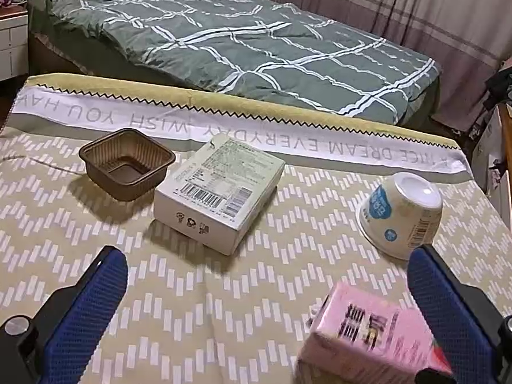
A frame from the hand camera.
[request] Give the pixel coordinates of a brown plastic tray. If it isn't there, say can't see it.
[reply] x=126, y=163
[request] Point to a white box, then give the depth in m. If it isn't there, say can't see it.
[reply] x=219, y=192, 0.283 m
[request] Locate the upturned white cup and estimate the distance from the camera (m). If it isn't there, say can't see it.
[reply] x=400, y=215, 0.309 m
